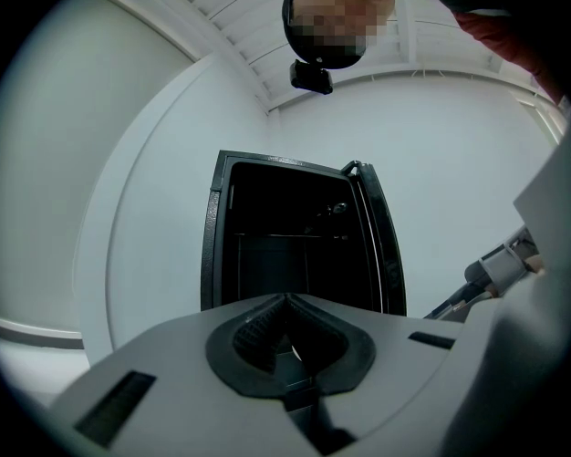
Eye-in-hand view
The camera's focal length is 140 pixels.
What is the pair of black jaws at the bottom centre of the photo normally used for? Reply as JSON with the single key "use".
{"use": "gripping and picking up objects"}
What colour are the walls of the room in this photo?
White
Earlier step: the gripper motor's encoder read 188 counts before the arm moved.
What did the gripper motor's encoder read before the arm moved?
188 counts
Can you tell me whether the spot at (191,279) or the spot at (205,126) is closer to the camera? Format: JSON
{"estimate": "spot at (191,279)"}
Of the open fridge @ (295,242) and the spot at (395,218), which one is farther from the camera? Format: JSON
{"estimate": "spot at (395,218)"}
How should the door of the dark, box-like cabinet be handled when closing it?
Swing it shut gently
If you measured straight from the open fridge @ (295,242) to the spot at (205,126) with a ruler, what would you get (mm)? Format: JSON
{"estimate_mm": 748}
